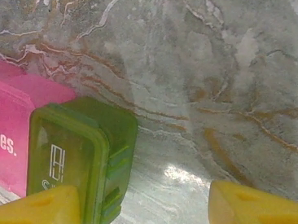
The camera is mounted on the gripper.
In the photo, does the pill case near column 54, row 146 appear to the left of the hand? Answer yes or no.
yes
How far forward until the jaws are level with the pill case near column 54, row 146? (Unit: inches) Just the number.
0.3
